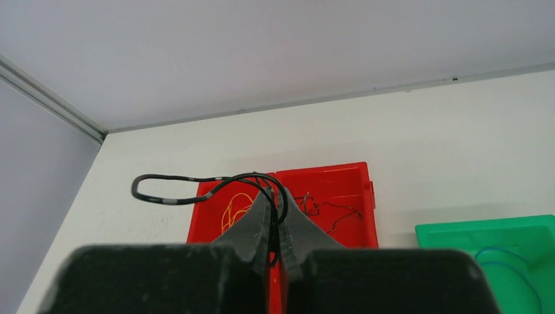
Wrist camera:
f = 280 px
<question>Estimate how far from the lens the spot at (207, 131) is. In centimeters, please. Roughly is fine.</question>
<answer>59</answer>
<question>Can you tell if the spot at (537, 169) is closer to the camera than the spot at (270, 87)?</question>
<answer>yep</answer>
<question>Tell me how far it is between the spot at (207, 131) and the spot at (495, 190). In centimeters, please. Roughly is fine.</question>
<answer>50</answer>
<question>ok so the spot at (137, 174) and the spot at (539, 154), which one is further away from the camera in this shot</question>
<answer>spot at (137, 174)</answer>
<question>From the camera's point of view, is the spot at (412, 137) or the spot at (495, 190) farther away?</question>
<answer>spot at (412, 137)</answer>
